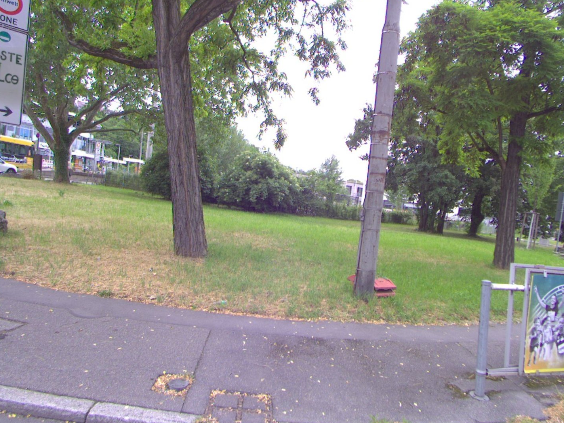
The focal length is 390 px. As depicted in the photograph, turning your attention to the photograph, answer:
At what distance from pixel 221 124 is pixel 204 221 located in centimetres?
1892

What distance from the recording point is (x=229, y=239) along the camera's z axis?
33.3 ft

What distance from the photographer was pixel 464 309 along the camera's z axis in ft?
19.2

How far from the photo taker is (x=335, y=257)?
9.26m

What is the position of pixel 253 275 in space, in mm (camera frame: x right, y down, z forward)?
(-466, 1011, 6426)

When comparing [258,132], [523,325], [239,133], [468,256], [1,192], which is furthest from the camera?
[239,133]

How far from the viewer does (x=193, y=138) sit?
6.98 metres

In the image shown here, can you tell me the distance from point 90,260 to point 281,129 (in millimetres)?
6801

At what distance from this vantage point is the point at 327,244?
11.4 m

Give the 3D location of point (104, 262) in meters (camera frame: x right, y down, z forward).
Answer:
(-2.84, 0.78, 6.32)

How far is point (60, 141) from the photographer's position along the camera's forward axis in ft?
78.0

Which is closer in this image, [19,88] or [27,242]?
[19,88]

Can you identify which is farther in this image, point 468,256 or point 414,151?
point 414,151

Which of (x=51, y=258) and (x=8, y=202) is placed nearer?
(x=51, y=258)

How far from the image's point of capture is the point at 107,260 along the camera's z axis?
21.2 feet

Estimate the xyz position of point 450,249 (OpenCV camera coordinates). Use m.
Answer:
(6.29, 1.36, 14.43)

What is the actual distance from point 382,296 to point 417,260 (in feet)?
17.2

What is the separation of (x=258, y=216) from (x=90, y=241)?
13.8 meters

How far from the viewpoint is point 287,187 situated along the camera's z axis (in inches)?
975

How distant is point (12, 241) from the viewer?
22.0 ft

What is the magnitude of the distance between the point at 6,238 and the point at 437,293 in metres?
7.41

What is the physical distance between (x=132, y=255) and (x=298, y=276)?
2.94 m

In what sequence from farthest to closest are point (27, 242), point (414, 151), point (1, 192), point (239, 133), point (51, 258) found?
point (239, 133) → point (414, 151) → point (1, 192) → point (27, 242) → point (51, 258)
